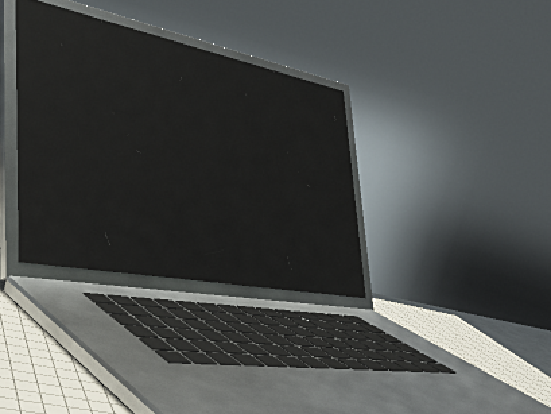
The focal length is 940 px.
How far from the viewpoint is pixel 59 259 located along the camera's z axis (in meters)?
0.637

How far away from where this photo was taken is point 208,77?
778 mm

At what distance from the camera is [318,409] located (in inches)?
21.14

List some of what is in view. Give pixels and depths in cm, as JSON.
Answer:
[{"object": "laptop", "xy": [220, 252], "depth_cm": 73.5}]

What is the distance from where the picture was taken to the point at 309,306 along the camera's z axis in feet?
2.546

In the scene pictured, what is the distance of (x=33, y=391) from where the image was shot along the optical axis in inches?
18.45

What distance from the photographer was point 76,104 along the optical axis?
0.681 m

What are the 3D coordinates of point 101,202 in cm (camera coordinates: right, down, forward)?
(-12.5, -0.3, 67.3)

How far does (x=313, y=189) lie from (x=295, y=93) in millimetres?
89

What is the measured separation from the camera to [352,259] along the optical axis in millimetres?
836

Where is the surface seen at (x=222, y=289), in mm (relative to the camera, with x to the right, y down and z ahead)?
(-41, 64, 728)

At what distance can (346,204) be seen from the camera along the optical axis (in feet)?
2.793
